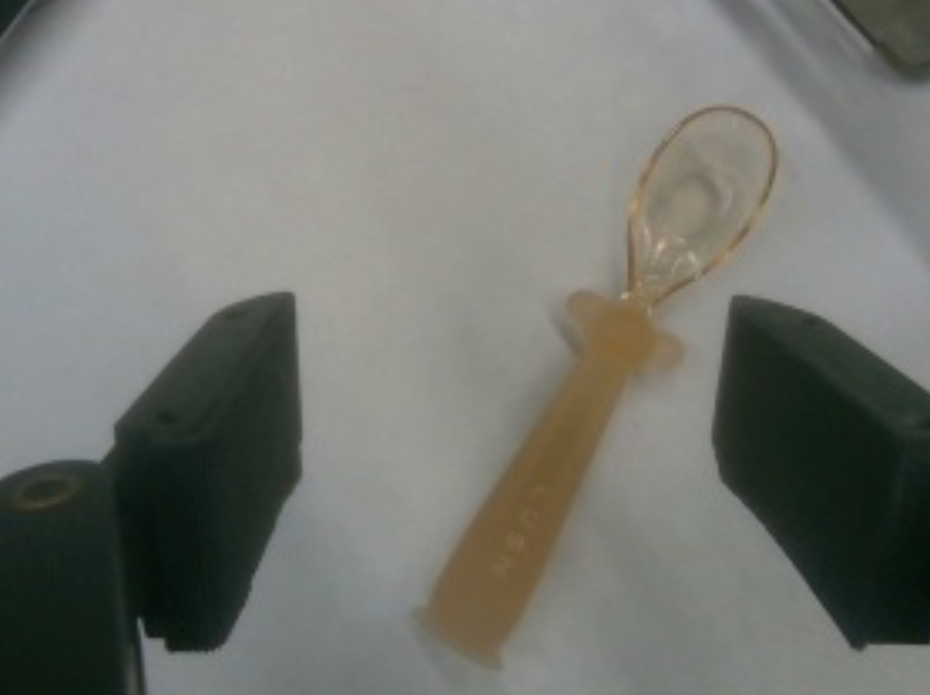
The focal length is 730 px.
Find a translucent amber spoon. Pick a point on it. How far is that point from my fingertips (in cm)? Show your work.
Where the fingertips would meet: at (499, 335), depth ≈ 11.2 cm
Translucent amber spoon: at (706, 179), depth ≈ 17.5 cm
Forward = object depth − fingertip depth = 17.5 − 11.2 = 6.3 cm
Right of the fingertips ≈ 5.5 cm
Down from the fingertips ≈ -3.4 cm
Straight-line distance = √(forward² + right² + down²) = √(6.3² + 5.5² + (-3.4)²) = 9.0 cm
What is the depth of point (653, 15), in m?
0.18
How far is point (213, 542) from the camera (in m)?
0.07
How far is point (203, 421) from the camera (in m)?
0.07
